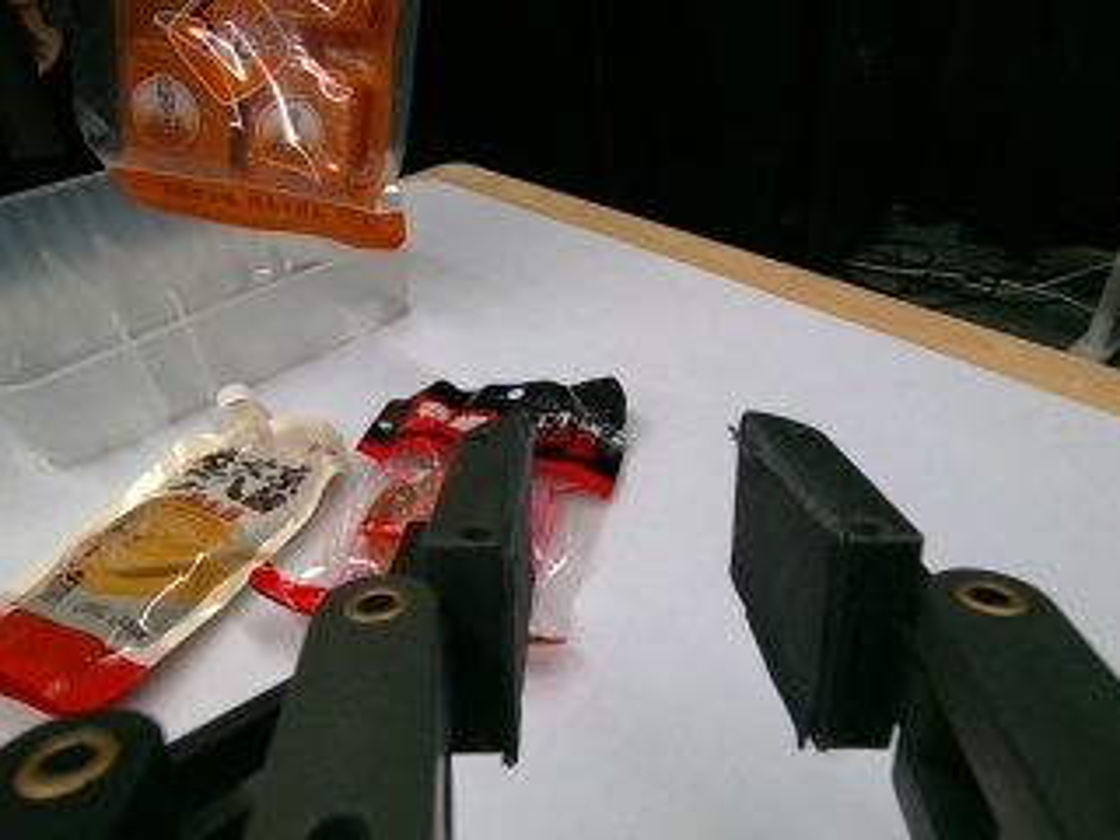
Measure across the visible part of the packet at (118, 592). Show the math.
Physical size ~ 15.8 cm
Opposite edges: (8, 694), (310, 417)
Size in the image = sqrt((310 - 8)**2 + (694 - 417)**2) = 410 px
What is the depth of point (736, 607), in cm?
26.5
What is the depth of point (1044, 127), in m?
1.719
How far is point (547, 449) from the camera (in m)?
0.317
